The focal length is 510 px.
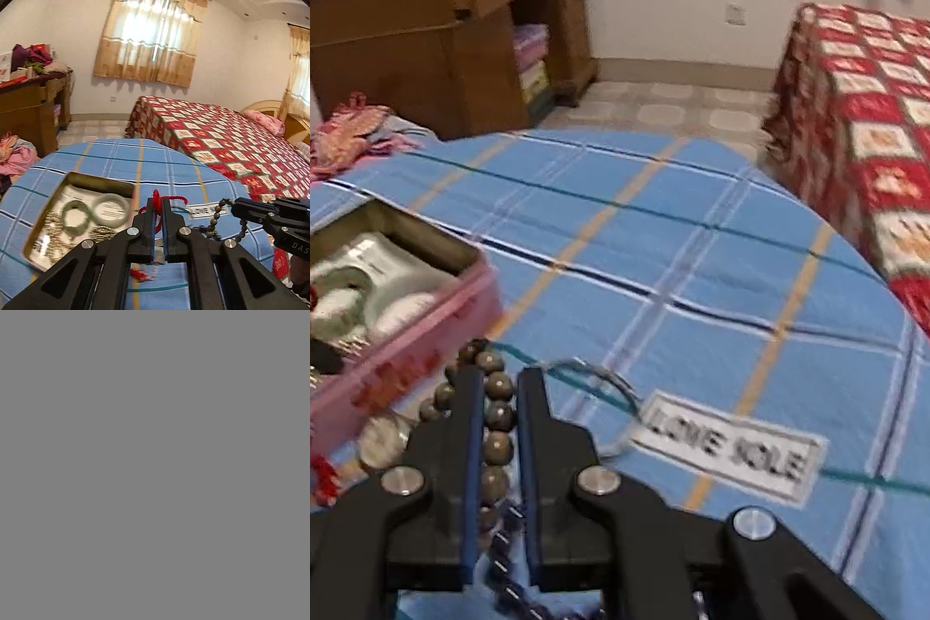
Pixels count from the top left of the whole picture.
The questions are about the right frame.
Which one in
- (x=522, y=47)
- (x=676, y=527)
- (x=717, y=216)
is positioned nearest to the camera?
(x=676, y=527)

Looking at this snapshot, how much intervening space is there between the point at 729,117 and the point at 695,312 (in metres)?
1.808

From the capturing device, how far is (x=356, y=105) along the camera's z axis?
45.34 inches

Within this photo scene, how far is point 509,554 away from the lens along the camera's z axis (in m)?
0.205

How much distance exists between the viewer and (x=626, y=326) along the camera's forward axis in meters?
0.307

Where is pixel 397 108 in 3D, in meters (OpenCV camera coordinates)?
(-0.612, -0.571, 1.243)

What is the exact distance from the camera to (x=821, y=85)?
2.515 ft

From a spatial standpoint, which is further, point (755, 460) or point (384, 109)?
point (384, 109)

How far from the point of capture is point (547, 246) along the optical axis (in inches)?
14.27

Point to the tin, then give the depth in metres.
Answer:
(376, 410), 0.257 metres

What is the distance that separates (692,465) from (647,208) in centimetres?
21.1

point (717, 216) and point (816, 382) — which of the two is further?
point (717, 216)

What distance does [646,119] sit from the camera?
1.911m

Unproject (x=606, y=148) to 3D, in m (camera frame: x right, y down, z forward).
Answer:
(-0.009, -0.150, 0.460)

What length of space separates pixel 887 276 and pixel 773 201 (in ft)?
0.372

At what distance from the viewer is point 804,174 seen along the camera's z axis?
0.956 m

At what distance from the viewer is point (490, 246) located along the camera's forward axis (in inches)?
14.44

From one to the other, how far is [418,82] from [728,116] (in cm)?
124.2

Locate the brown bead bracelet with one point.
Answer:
(496, 418)
